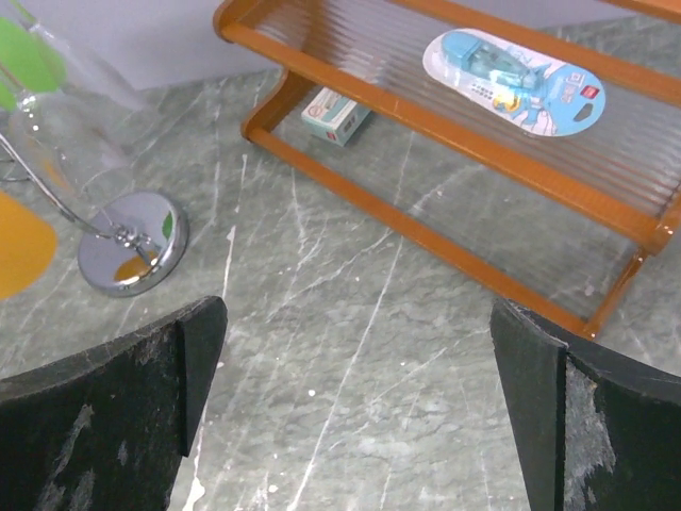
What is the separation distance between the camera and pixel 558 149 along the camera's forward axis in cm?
35.0

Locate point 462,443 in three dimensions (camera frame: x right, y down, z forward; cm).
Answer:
(11.3, 17.3, 41.9)

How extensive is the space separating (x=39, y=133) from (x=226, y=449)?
1.083 feet

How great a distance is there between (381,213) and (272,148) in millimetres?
181

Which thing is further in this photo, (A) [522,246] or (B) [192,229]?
(B) [192,229]

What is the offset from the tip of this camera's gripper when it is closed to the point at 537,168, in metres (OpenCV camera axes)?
(0.146, -0.084, 0.194)

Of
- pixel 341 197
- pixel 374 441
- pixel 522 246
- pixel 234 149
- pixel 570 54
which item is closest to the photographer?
pixel 570 54

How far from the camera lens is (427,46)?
1.434 ft

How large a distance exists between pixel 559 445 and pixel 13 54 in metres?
0.405

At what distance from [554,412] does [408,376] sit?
0.375m

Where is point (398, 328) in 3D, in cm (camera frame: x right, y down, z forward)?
(6.1, 7.6, 48.2)

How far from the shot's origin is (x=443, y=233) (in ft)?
1.691

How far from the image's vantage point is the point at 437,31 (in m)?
0.442

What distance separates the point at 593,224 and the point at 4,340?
2.360 feet

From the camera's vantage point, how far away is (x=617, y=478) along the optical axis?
0.227 ft

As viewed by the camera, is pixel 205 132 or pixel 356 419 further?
pixel 205 132

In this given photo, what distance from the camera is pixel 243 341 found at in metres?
0.523

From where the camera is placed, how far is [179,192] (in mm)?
645

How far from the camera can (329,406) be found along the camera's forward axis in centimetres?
46.6

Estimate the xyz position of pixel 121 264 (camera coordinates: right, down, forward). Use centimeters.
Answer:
(-27.0, 1.1, 59.2)

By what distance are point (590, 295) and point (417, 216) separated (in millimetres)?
202

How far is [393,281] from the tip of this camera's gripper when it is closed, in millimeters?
361

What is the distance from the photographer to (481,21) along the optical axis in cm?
42.1

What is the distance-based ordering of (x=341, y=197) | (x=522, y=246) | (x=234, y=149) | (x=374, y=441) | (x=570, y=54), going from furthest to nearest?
(x=234, y=149), (x=341, y=197), (x=522, y=246), (x=374, y=441), (x=570, y=54)

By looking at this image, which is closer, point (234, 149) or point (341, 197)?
point (341, 197)

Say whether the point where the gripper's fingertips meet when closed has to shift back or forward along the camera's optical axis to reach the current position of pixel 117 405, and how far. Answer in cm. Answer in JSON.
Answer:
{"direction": "back", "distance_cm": 5.8}

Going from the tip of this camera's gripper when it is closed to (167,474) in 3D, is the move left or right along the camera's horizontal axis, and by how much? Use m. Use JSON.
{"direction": "left", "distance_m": 0.046}
